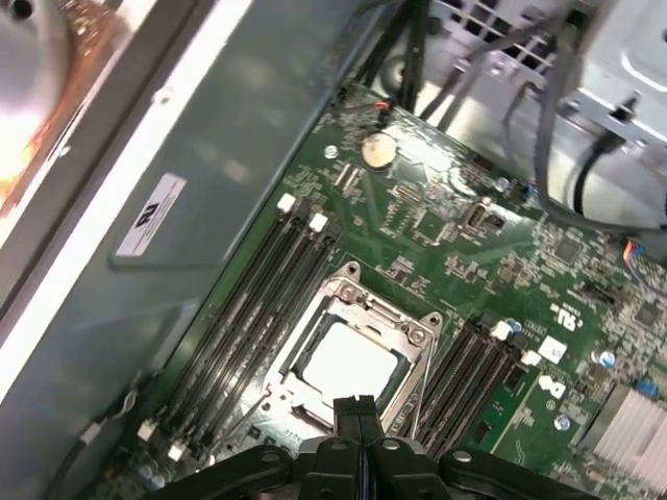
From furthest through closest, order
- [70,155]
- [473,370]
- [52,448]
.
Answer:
1. [473,370]
2. [52,448]
3. [70,155]

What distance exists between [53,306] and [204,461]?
175 millimetres

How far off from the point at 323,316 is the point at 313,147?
98 mm

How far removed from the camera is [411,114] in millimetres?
242

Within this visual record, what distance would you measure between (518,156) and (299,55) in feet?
0.501

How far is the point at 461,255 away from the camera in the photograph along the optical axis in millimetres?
238

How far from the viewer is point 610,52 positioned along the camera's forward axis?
158 mm

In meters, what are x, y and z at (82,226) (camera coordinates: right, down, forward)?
(-0.056, -0.006, 0.092)

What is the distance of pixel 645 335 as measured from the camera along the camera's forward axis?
0.234 m

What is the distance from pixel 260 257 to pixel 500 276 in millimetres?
138

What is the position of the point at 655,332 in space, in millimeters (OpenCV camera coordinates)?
(185, 45, 234)

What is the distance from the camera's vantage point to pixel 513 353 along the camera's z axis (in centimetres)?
22.2

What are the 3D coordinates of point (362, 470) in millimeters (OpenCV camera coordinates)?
(8, 58, 109)

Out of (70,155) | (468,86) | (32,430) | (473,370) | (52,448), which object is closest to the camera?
(70,155)

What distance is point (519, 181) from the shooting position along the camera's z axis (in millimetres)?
237

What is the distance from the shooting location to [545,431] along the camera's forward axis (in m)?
0.234

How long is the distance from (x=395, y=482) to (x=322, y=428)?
0.152 m

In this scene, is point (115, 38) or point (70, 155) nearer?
point (70, 155)

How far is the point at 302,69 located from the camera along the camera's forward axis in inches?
7.21

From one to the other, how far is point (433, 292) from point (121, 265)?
166 mm

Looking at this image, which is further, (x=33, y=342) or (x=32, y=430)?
(x=32, y=430)

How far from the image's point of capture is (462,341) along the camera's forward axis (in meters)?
0.232
